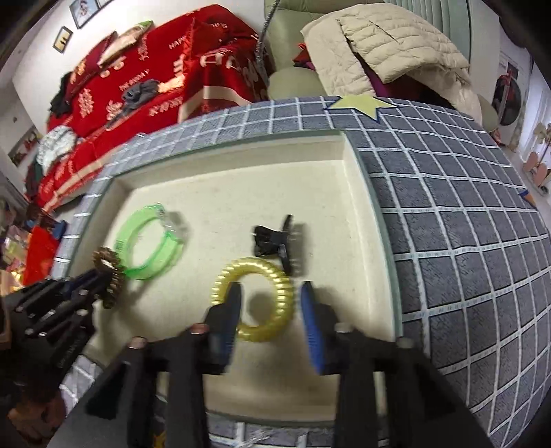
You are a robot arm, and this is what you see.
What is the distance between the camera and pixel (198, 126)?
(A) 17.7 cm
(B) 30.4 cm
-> (B) 30.4 cm
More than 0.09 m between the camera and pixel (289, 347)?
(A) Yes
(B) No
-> (A) Yes
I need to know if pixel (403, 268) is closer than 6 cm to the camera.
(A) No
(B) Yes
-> (A) No
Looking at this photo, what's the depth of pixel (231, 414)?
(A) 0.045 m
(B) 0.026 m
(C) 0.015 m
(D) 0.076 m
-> (D) 0.076 m
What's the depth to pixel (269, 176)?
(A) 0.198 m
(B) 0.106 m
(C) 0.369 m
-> (A) 0.198 m
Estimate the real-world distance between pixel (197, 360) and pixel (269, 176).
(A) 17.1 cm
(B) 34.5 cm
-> (A) 17.1 cm
